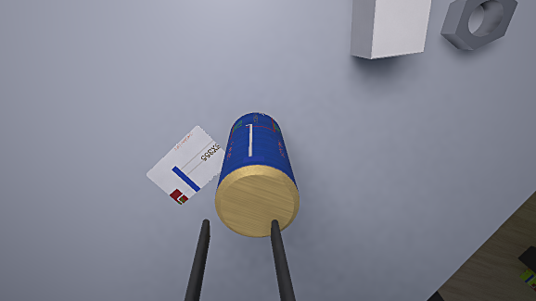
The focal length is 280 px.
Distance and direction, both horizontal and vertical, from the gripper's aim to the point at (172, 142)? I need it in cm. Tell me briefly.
Shift 7.2 centimeters to the left and 1.4 centimeters up.
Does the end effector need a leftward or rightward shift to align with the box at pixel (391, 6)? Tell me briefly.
It's right for the box at pixel (391, 6).
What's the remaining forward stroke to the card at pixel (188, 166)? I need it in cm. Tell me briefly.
Close to 14.3 centimeters.
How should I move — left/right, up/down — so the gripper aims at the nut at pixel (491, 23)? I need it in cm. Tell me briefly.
Go 20.1 centimeters to the right and 12.2 centimeters up.
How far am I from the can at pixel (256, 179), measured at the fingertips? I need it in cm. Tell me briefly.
Looks like 3.3 centimeters.
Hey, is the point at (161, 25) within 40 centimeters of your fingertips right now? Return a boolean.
True
